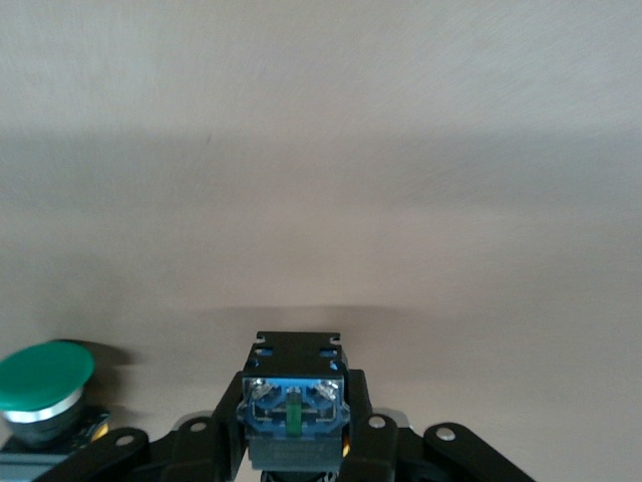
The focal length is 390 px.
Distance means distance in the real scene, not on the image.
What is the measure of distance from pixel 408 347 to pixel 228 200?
11.2 centimetres

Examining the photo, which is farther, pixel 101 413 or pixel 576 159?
pixel 101 413

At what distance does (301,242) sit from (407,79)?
0.08 metres

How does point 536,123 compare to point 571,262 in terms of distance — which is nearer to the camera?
point 536,123

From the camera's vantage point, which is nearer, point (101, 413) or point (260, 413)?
point (260, 413)

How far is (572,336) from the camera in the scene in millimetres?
194

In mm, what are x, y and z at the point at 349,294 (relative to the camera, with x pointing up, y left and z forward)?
(-23, -12, 182)

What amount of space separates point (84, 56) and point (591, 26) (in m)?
0.19

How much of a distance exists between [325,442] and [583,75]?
16.9cm

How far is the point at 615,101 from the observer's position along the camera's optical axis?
0.16 m

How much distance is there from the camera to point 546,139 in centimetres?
16.1

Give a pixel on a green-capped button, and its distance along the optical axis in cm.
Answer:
(41, 387), 16.4 cm

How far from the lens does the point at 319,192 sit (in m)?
0.17

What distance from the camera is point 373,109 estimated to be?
6.11 inches

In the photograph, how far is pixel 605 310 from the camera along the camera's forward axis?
0.623 feet

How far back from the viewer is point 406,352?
193mm

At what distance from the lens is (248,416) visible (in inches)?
4.87

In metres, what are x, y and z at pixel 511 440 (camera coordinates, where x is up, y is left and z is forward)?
(-0.109, -0.104, 0.215)
